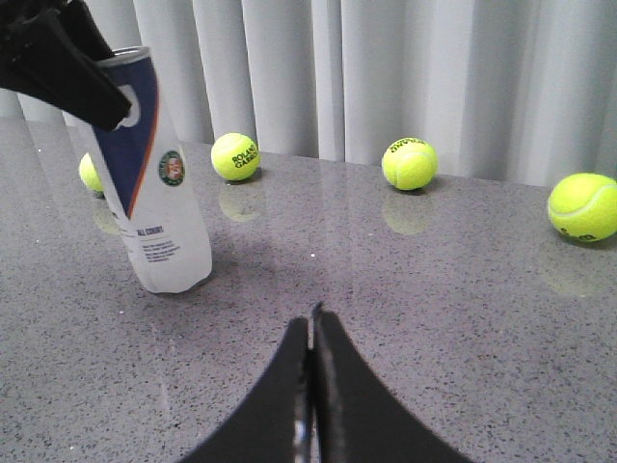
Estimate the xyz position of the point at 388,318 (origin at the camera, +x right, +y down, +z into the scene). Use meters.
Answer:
(0.069, 0.081, 0.392)

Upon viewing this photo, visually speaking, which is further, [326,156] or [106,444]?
[326,156]

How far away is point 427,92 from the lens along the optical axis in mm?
642

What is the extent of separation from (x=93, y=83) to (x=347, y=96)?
0.439 meters

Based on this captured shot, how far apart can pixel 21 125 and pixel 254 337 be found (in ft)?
3.147

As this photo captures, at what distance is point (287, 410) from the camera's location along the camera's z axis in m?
0.074

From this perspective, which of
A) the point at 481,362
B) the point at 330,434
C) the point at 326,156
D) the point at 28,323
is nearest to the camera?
the point at 330,434

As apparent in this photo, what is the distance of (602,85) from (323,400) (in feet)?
1.957

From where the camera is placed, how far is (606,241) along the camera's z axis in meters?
0.474

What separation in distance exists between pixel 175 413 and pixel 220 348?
0.208 feet

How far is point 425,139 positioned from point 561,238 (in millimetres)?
246

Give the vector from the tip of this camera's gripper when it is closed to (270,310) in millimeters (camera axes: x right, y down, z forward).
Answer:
(-34, 46, 298)

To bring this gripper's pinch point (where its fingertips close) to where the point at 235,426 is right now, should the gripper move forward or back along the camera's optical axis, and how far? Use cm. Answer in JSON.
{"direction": "back", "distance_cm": 4.7}

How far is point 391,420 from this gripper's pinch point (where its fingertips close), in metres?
0.047

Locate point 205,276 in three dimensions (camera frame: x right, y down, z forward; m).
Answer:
(-0.096, 0.054, 0.456)

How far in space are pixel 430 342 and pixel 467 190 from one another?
0.983 ft

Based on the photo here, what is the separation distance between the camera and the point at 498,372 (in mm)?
333

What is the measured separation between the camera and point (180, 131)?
0.901 metres

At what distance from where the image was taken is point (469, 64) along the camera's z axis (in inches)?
23.06

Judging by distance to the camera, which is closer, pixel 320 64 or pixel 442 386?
pixel 442 386

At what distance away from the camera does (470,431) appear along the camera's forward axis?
0.293 metres

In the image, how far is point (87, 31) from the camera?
0.329 metres

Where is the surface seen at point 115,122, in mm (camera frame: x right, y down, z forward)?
(-132, -68, 330)

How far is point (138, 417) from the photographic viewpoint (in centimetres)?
32.1

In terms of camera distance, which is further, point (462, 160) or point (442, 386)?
point (462, 160)

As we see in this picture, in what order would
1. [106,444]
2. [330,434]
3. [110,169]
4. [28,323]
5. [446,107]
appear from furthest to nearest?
[446,107]
[28,323]
[110,169]
[106,444]
[330,434]

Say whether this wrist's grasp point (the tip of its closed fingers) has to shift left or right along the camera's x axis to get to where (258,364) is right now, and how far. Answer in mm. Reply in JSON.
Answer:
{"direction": "left", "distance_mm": 38}
